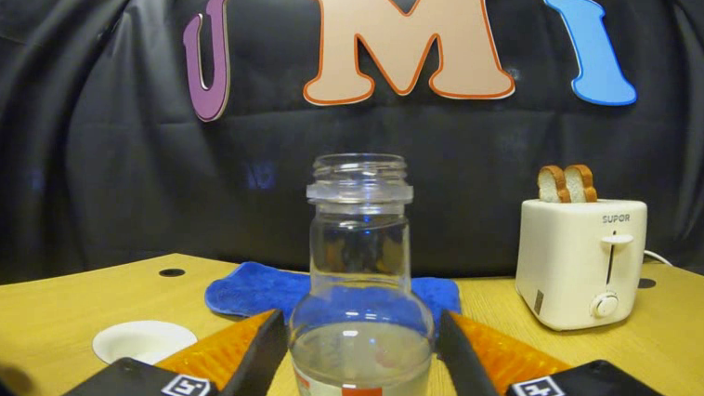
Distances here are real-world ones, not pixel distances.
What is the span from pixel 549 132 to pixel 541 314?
13.97 inches

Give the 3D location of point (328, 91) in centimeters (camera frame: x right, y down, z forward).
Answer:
(-4.6, -22.4, 52.0)

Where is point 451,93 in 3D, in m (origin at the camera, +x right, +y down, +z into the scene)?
(0.173, -0.207, 0.468)

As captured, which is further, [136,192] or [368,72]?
[136,192]

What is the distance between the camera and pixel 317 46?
1.698ft

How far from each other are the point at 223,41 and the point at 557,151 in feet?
2.439

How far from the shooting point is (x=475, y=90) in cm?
45.8

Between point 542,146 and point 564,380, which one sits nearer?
point 564,380

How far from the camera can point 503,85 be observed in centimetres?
44.4

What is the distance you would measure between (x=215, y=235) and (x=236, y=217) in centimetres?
8.6

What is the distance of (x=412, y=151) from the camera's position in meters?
0.500

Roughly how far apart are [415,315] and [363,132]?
44.1cm

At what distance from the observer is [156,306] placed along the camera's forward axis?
37.8 cm

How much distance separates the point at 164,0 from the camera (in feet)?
2.005

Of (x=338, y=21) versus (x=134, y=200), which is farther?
(x=134, y=200)

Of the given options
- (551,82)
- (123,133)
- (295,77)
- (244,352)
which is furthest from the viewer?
(123,133)

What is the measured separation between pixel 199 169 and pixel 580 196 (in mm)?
765

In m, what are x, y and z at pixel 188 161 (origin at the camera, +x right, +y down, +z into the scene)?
(-0.384, -0.093, 0.615)

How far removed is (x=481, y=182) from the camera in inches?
18.95

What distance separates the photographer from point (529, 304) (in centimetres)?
36.7

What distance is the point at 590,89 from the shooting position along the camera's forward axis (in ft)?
1.328

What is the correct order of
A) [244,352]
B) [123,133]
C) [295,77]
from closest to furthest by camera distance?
[244,352]
[295,77]
[123,133]

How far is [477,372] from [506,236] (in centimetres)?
46.6
